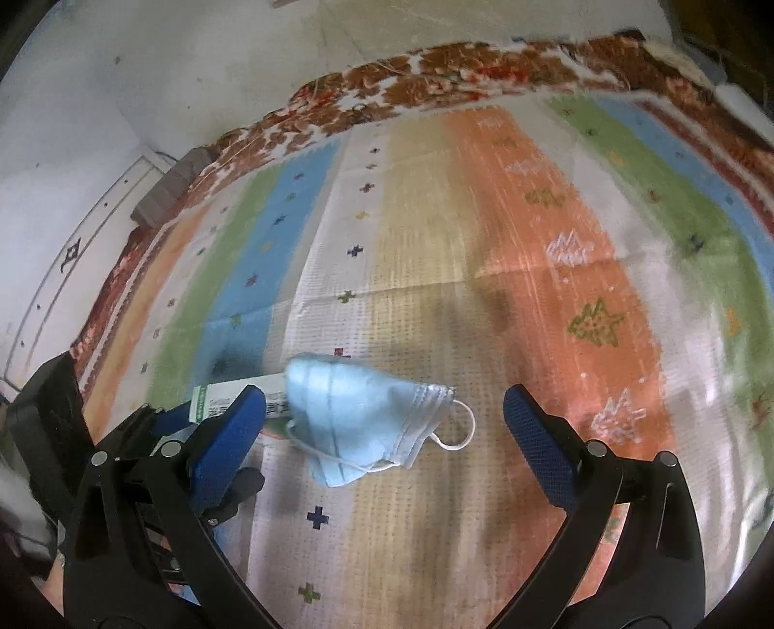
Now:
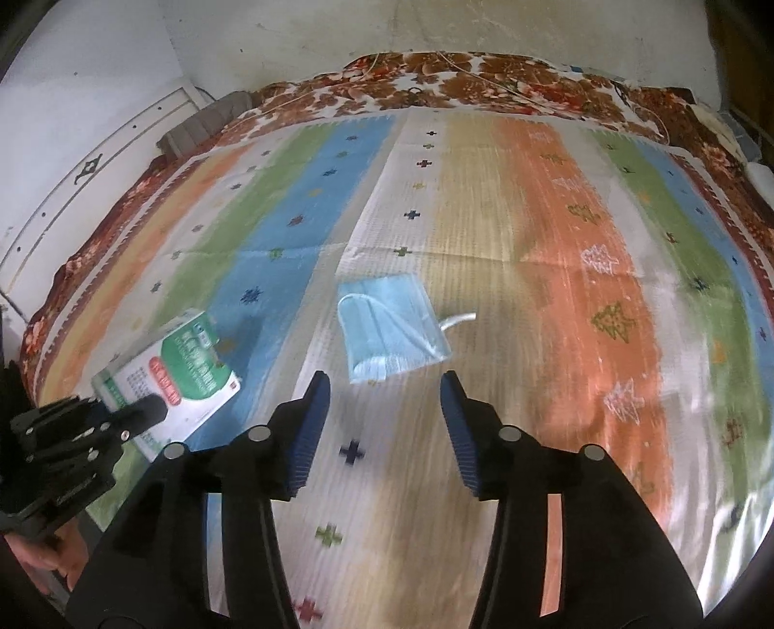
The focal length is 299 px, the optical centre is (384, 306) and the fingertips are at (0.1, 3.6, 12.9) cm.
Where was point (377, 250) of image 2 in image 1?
[322, 301]
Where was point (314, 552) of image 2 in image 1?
[299, 608]
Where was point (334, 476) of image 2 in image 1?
[305, 541]
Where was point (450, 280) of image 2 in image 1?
[397, 320]
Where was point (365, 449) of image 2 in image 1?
[329, 515]
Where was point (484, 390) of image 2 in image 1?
[445, 440]
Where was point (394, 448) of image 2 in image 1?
[356, 513]
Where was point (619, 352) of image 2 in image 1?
[607, 361]
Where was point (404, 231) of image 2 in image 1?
[348, 272]
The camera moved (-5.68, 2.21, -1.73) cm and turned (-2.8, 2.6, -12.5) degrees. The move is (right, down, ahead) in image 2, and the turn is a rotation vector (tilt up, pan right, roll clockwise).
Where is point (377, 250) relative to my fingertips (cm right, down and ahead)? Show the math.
In image 1: (322, 301)
Lens distortion: small
With the camera's turn undone = (322, 301) rotated by (2.8, -2.6, 12.5) degrees = (312, 271)
Shift in x = 312 - 377 = -65 px
Pixels from centre = 312 - 384 = -72 px
Depth = (focal length * move right - pixels from centre * move ahead) / shift = (299 * (-5.68) - (-72) * (-1.73)) / (-65) = (-1698.32 - 124.56) / (-65) = -1822.88 / (-65) = 28.0 cm
Right of the camera = (x - centre x) * depth / focal length = (377 - 384) * 28.0 / 299 = -0.7 cm
Down from the camera = (y - centre y) * depth / focal length = (250 - 306) * 28.0 / 299 = -5.2 cm
Offset = (right, down, depth) - fingertips = (-0.7, -5.2, 28.0) - (0.1, 3.6, 12.9) = (-0.8, -8.8, 15.1) cm
Between the fingers? no
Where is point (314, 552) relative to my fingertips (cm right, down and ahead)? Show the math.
In image 1: (299, 608)
Lens distortion: too large to triangulate
Estimated depth: about 13.1 cm
Right of the camera: about -4.2 cm
Down from the camera: about 15.0 cm
Offset = (right, down, depth) - fingertips = (-4.2, 15.0, 13.1) - (0.1, 3.6, 12.9) = (-4.3, 11.4, 0.2) cm
Between the fingers? no
